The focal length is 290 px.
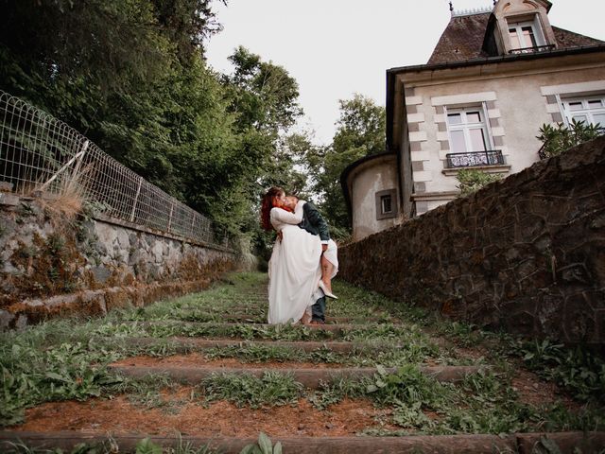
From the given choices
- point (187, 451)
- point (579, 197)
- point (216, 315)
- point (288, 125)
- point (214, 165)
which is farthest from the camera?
point (288, 125)

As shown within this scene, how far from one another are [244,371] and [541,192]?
2.77 meters

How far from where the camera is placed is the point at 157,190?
20.3 feet

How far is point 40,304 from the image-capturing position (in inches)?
118

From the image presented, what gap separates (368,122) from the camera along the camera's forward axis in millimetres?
25625

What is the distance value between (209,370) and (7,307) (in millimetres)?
2207

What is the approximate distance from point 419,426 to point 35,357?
2542 mm

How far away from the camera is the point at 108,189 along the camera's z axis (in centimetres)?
458

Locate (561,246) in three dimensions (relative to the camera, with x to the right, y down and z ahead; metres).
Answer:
(1.98, 0.15, 2.26)

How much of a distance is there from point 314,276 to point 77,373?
2383 mm

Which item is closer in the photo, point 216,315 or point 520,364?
point 520,364

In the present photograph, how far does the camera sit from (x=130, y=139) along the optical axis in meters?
6.19

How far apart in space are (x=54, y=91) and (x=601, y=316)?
293 inches

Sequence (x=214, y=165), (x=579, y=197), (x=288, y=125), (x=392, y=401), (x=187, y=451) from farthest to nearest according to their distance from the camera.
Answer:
(x=288, y=125) → (x=214, y=165) → (x=579, y=197) → (x=392, y=401) → (x=187, y=451)

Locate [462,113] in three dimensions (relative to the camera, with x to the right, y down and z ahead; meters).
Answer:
(5.35, -3.80, 9.82)

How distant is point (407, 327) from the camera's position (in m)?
3.25

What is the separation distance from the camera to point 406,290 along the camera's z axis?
4.93 metres

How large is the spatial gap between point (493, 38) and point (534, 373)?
1304 cm

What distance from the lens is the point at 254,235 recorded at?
15.8 m

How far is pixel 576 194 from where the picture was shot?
7.10ft

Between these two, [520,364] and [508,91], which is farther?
[508,91]

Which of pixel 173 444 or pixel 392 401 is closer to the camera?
pixel 173 444

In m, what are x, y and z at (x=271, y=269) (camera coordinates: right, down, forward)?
(-0.40, 0.55, 3.86)
